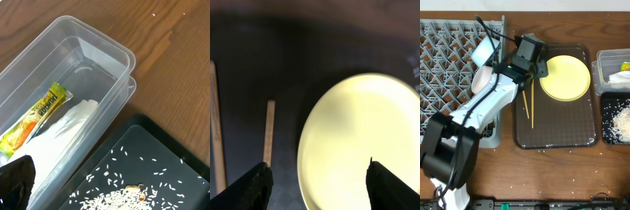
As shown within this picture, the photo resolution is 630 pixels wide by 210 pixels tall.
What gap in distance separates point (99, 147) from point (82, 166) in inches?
1.49

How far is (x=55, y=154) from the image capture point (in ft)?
0.945

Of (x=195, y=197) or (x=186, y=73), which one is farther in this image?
(x=186, y=73)

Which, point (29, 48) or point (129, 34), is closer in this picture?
point (29, 48)

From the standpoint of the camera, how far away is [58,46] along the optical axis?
0.982ft

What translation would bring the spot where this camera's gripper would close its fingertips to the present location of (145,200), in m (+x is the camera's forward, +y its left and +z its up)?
(0.176, -0.049, -0.105)

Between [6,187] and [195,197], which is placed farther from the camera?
[195,197]

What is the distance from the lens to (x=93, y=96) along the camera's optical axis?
333mm

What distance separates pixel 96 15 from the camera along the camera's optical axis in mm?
392

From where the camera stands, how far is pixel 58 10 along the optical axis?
40.9 cm

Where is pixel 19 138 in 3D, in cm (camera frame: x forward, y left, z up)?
(30.1, 12.8, -5.1)

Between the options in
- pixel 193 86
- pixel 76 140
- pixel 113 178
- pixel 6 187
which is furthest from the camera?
pixel 193 86

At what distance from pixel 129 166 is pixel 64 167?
95mm

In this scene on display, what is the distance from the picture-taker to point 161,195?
0.268 metres

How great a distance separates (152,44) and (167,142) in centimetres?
18.4

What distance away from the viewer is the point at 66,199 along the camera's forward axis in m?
0.288

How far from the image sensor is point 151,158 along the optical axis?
0.940 feet

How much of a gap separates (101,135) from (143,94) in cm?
10.0

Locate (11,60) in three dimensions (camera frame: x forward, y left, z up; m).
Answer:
(0.386, 0.180, 0.087)

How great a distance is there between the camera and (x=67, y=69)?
0.349 metres

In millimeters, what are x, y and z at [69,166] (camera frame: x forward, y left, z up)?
(290, 52, -93)

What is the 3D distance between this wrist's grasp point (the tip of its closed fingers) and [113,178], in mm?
207

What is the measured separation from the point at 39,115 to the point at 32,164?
0.718 feet

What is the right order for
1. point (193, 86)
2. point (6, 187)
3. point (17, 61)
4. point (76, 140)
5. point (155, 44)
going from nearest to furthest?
point (6, 187) < point (76, 140) < point (17, 61) < point (193, 86) < point (155, 44)

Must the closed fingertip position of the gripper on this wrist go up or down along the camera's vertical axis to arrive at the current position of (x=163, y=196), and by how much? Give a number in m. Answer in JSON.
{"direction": "down", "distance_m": 0.099}

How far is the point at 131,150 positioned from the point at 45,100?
159 millimetres

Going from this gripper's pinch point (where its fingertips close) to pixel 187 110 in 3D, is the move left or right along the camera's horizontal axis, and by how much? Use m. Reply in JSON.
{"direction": "right", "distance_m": 0.128}
